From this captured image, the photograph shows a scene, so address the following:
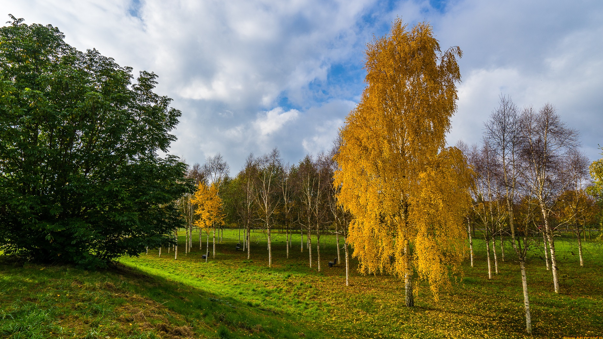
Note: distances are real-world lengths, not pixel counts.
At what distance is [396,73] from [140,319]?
15.3m

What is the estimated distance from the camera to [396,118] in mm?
11899

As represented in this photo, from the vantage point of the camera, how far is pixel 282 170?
112 feet

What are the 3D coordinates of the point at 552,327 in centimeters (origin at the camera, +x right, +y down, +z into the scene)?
(1110, 698, 978)

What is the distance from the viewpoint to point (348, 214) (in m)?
22.2

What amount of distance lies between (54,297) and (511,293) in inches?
868

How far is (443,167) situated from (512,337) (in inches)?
291

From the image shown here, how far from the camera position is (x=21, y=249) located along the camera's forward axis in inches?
339

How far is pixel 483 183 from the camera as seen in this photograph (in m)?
20.2

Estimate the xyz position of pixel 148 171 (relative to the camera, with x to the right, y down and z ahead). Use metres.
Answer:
(-7.65, 0.09, 11.05)

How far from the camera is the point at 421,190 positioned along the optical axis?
10786 millimetres

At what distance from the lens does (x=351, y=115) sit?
13282mm

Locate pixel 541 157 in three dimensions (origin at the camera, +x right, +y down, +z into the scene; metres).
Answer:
(13.23, -0.64, 12.12)

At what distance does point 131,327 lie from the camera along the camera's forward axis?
19.1 ft

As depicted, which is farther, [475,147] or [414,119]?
[475,147]

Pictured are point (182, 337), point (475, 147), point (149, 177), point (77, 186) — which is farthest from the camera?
point (475, 147)

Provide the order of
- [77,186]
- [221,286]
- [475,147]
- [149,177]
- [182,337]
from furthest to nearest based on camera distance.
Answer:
[475,147], [221,286], [149,177], [77,186], [182,337]

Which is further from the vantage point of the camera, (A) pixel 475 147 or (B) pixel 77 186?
(A) pixel 475 147

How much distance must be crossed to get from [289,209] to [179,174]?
15.0m

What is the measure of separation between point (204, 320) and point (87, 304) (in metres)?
3.57

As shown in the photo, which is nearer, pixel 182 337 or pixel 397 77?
pixel 182 337

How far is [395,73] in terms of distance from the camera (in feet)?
41.0

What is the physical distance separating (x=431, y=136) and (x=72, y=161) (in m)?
16.7
